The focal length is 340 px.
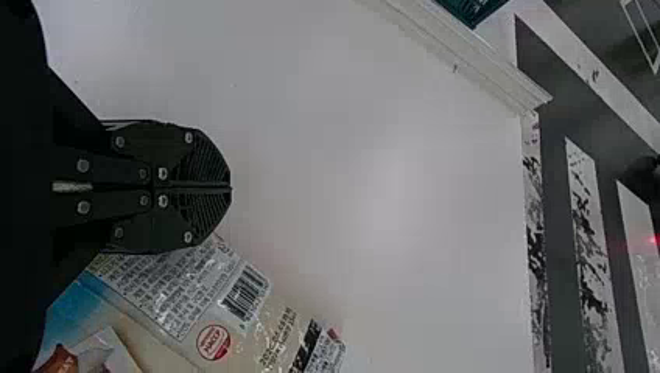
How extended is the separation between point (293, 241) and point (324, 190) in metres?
0.052

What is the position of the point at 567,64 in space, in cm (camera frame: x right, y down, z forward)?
(194.8, -101.5, 281.3)

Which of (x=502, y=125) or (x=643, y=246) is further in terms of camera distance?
(x=643, y=246)

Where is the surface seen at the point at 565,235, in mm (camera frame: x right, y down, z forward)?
(1374, 301, 2000)

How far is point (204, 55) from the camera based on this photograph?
0.842 ft

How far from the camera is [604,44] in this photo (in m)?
3.584

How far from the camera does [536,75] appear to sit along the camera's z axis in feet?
7.937

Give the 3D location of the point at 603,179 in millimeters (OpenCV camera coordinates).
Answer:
(2023, -42, 2530)

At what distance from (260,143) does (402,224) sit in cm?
14.8

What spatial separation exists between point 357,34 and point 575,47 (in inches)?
142.27

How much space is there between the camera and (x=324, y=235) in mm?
269

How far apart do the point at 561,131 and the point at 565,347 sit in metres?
1.455

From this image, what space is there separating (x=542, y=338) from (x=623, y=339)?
34.11 inches

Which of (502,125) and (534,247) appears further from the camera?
(534,247)

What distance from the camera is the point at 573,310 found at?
1820 millimetres

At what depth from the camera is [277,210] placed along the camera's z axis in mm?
253

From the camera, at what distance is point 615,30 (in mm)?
3956

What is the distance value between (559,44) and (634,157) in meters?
1.260

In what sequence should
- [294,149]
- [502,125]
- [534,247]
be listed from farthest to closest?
[534,247]
[502,125]
[294,149]

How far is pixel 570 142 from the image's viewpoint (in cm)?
241.4

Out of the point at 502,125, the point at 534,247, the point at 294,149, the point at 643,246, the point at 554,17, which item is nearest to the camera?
the point at 294,149

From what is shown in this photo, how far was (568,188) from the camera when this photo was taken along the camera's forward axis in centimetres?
218.5

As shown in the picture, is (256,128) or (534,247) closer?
(256,128)
